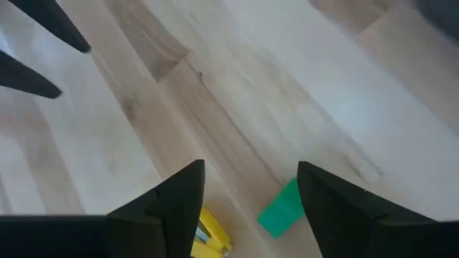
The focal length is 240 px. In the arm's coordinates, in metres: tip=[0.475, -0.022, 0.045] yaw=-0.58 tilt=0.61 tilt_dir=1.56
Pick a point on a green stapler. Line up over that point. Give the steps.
Green stapler: pixel (282, 210)
Going straight down, the gripper lands at: (275, 167)
Error right in the image: about 0.008 m
Error up in the image: about -0.025 m
Image right, in the arm's axes = (cos(yaw), sin(yaw)) = (cos(-0.58), sin(-0.58)) = (0.836, -0.548)
Image up, in the arm's axes = (-sin(yaw), cos(yaw)) = (0.548, 0.836)
Move = error right * image right + error up * image up = 0.008 * (0.836, -0.548) + (-0.025) * (0.548, 0.836) = (-0.007, -0.025) m
Goal = tip + move = (0.475, -0.022) + (-0.007, -0.025) = (0.468, -0.047) m
Distance to move = sqrt((-0.007)^2 + (-0.025)^2) = 0.026 m
Lined up already (within 0.02 m)? 0.026 >= 0.02, so no
